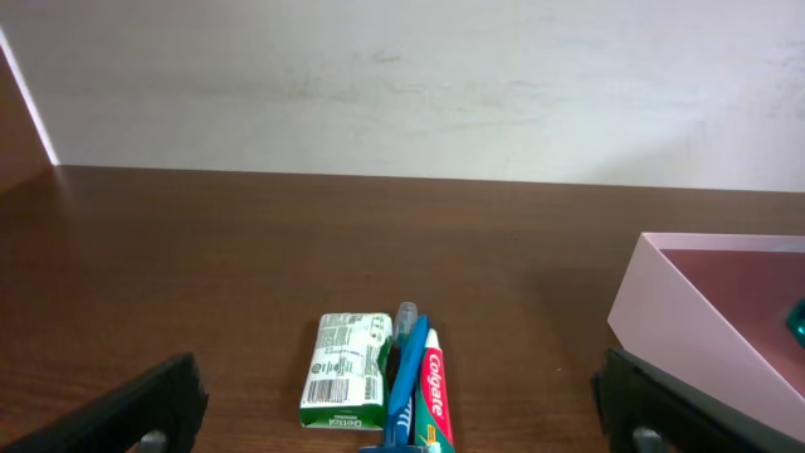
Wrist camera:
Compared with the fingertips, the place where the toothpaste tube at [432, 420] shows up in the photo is lower.
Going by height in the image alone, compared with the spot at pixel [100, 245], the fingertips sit lower.
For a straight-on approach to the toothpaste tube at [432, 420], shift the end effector 1.7 centimeters right and 14.4 centimeters down.
